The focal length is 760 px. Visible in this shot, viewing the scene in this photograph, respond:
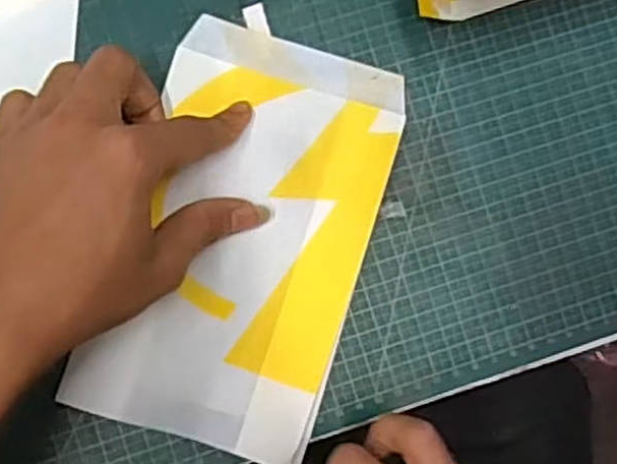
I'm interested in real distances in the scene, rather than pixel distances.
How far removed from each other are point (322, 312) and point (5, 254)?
147 millimetres

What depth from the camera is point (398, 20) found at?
37.4cm

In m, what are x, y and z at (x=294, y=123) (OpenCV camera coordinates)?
(-0.007, -0.052, 0.365)

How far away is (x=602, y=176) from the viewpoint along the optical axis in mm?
377

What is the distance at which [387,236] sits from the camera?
36.7 cm

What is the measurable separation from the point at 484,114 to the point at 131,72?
171 millimetres

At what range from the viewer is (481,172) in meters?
0.37

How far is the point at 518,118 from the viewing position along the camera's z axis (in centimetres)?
37.6

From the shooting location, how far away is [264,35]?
367 millimetres

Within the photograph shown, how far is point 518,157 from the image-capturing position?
375 mm

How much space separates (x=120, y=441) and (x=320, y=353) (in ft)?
0.33

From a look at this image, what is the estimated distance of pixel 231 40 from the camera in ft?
1.20

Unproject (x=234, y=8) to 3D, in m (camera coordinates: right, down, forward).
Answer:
(-0.036, -0.109, 0.370)

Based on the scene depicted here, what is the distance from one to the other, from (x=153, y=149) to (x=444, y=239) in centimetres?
15.1

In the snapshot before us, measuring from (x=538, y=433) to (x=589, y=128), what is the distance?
8.38 inches

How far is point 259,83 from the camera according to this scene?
36.5 cm

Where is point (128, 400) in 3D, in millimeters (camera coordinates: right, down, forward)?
(-82, 77, 346)

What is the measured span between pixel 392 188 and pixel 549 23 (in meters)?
0.12
